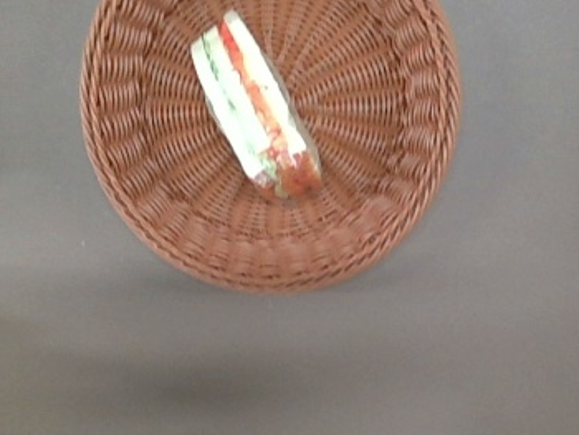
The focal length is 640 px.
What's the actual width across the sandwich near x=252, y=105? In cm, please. 5.3 centimetres
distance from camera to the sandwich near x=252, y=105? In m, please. 0.454 metres
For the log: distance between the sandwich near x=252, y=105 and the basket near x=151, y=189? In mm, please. 137 millimetres
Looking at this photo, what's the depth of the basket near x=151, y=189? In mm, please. 545 millimetres
